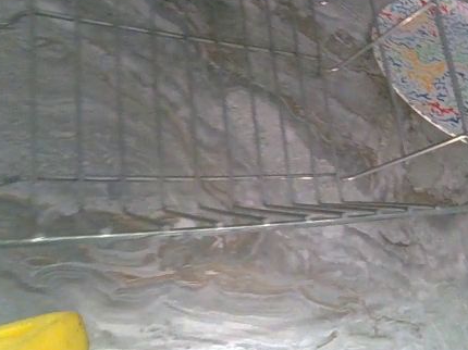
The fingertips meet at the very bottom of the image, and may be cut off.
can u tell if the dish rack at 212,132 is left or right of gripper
Left.
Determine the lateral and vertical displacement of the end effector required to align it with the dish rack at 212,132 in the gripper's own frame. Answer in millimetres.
Left by 69 millimeters, down by 45 millimeters.
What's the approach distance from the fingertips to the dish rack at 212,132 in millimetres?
257 millimeters.
